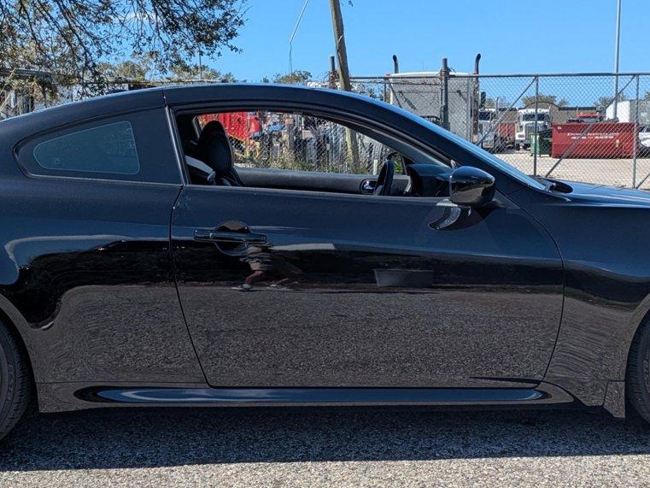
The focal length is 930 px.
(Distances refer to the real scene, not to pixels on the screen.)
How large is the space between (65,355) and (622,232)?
216 cm

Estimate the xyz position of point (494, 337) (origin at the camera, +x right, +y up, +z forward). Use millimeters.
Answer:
(640, -351, 3529)

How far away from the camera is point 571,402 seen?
11.8 ft

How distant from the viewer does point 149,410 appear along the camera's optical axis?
3.73 meters

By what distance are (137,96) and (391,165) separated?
3.79ft

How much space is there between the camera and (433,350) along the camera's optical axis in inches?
138

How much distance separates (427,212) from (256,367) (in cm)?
87

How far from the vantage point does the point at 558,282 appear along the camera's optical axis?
139 inches

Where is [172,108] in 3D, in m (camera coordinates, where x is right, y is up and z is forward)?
(-0.61, 0.54, 3.69)

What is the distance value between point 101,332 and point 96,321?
0.14ft

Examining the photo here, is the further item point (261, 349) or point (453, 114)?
point (453, 114)

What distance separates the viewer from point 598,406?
3618mm

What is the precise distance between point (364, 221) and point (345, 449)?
92 centimetres

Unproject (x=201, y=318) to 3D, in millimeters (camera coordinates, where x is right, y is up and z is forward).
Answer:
(-461, -276, 3453)

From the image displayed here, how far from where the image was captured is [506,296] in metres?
3.51

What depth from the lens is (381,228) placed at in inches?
138

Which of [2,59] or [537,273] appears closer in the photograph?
[537,273]

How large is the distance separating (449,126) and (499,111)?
3.21ft

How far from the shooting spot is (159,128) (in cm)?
364

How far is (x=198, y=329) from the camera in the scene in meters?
3.46
